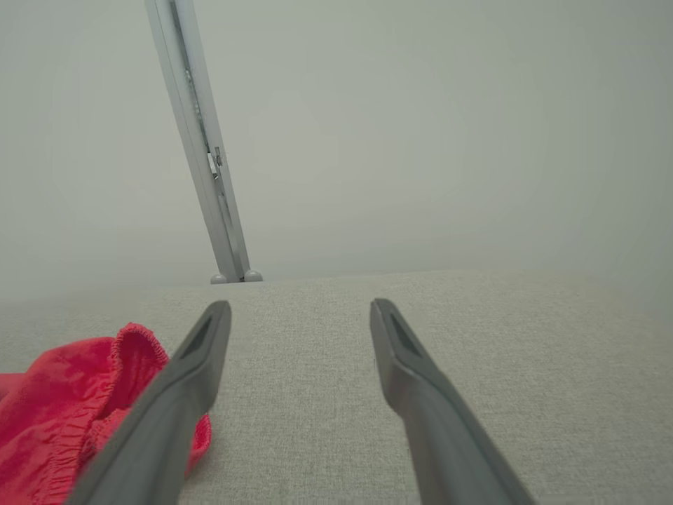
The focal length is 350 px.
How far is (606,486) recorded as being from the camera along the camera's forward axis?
0.18 meters

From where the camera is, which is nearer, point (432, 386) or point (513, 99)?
point (432, 386)

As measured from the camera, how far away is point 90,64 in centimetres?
56.9

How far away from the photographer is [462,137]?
619 mm

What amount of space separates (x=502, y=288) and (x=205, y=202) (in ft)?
1.77

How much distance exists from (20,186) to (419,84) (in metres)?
0.81

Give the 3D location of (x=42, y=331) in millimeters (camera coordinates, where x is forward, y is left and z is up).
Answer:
(347, 335, -89)

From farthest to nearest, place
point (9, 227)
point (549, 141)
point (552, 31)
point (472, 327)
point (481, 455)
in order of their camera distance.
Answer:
point (9, 227) > point (549, 141) > point (552, 31) > point (472, 327) > point (481, 455)

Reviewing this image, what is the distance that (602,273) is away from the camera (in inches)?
27.89

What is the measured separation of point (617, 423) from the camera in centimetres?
22.3

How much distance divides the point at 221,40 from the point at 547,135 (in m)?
0.56

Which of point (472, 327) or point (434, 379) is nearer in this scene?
point (434, 379)

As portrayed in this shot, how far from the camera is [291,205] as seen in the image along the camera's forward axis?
0.68m

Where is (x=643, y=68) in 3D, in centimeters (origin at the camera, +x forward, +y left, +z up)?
(57.1, -46.1, 27.7)

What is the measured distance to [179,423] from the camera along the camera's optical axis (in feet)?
0.21

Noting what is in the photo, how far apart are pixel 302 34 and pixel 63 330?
54.2 centimetres

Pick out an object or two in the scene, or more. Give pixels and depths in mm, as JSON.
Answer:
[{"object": "garment", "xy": [24, 407], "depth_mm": 171}]

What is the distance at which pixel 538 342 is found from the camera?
11.74 inches
